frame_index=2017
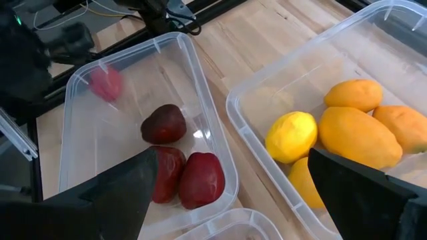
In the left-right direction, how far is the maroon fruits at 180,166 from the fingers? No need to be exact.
7 centimetres left.

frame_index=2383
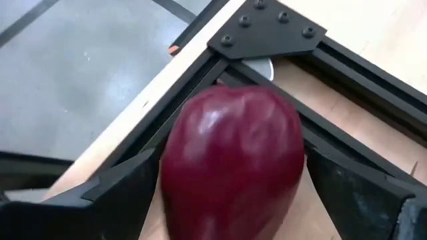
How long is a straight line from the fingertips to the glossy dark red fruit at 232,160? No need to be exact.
About 2 centimetres.

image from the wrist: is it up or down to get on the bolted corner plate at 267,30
Up.

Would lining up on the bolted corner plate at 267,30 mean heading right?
Yes.

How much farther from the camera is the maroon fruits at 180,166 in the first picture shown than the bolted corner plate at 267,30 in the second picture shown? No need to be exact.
16 centimetres.

